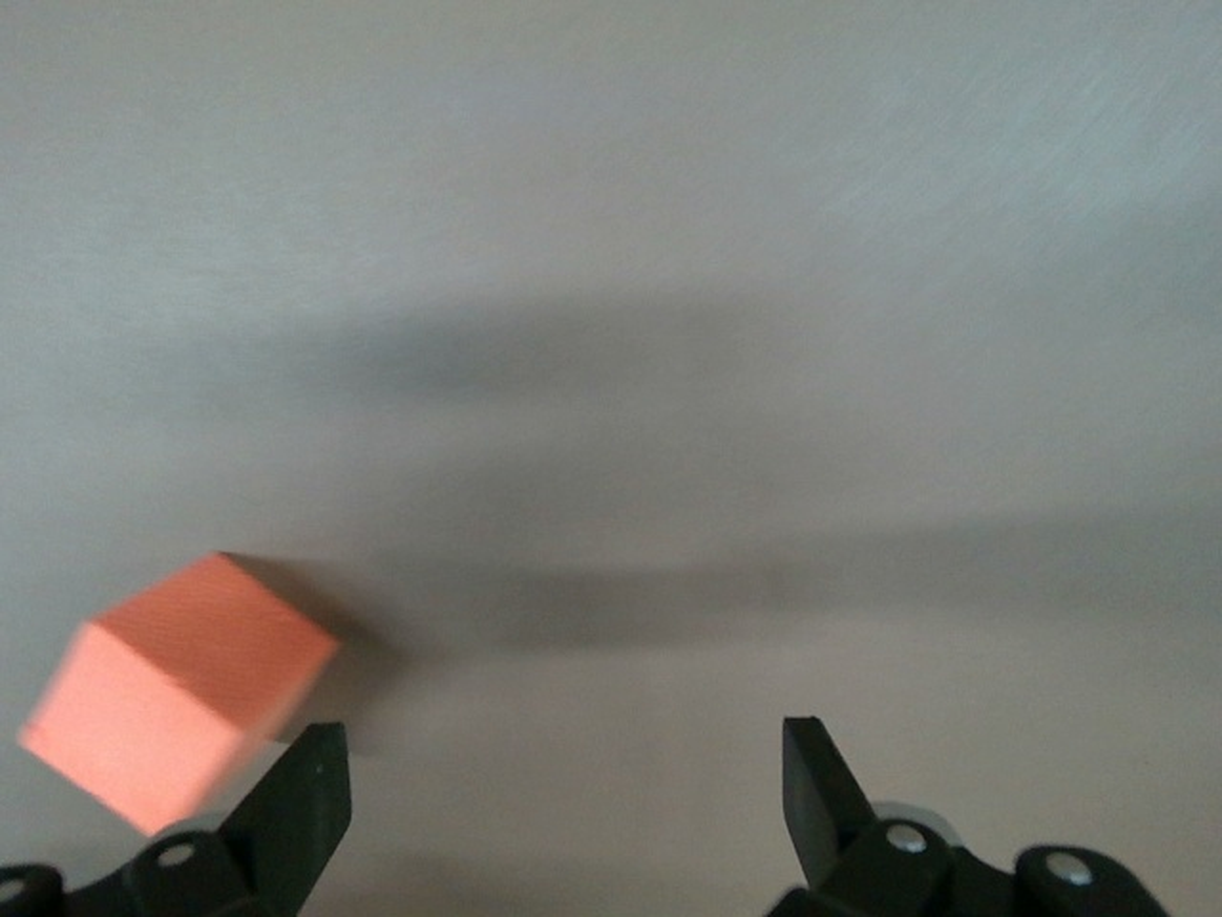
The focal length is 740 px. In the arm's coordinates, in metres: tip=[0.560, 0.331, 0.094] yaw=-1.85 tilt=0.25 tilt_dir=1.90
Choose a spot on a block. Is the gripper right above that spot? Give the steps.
Block: pixel (172, 686)
Going straight down, the gripper lands at: (638, 565)
Error right in the picture ~ -0.136 m
Error up in the picture ~ -0.026 m
Picture right, in the arm's axes = (cos(yaw), sin(yaw)) = (cos(-1.85), sin(-1.85)) = (-0.276, -0.961)
Picture up, in the arm's axes = (-sin(yaw), cos(yaw)) = (0.961, -0.276)
Move = error right * picture right + error up * picture up = -0.136 * (-0.276, -0.961) + (-0.026) * (0.961, -0.276) = (0.013, 0.138) m
New position = tip + move = (0.560, 0.331) + (0.013, 0.138) = (0.573, 0.469) m
Distance to move = sqrt(0.013**2 + 0.138**2) = 0.139 m
Lined up (within 0.02 m)? 0.139 >= 0.02, so no
